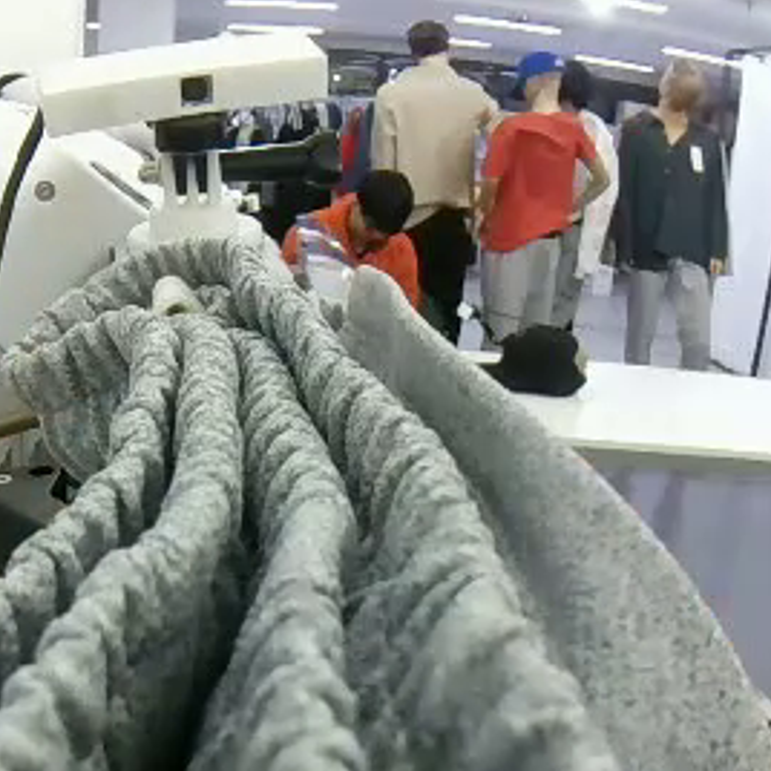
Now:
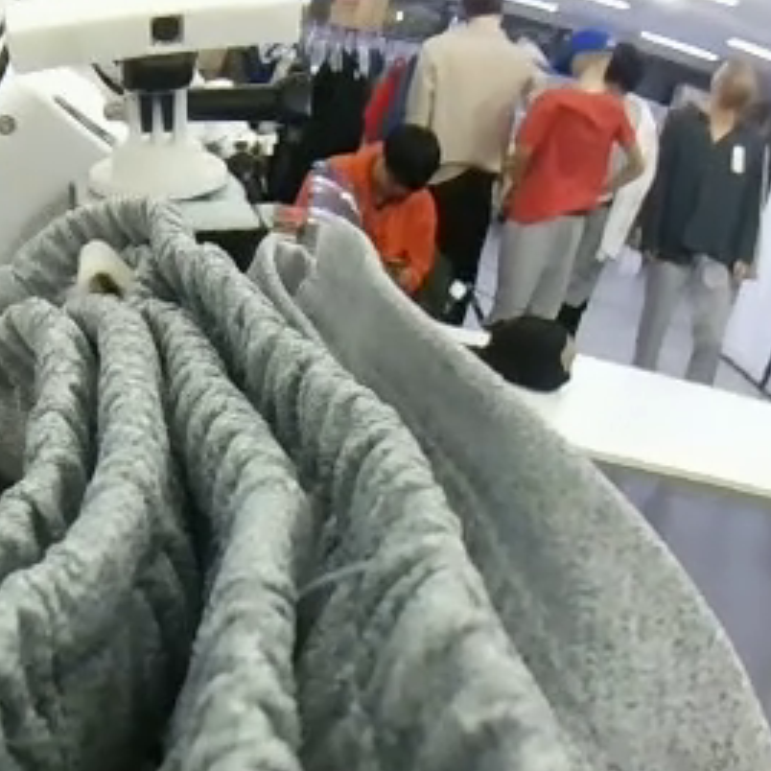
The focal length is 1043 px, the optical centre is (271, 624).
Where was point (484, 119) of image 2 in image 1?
[447, 157]
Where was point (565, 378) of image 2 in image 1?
[581, 380]
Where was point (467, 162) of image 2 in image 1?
[437, 201]
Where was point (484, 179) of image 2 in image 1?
[456, 216]
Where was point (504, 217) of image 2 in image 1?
[483, 249]
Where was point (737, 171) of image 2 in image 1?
[698, 170]
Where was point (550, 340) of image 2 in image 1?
[563, 346]
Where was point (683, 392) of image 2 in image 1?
[691, 380]
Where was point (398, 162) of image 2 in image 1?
[373, 209]
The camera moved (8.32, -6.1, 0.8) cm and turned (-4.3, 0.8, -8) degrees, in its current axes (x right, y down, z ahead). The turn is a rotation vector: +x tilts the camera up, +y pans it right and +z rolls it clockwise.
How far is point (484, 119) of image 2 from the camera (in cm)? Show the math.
Match in image 1: (447, 157)
Lens distortion: too large to triangulate
Depth by eye ≈ 360.2 cm
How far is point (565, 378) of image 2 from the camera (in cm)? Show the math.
Match in image 1: (581, 380)
Lens distortion: too large to triangulate
Depth by eye ≈ 189.1 cm
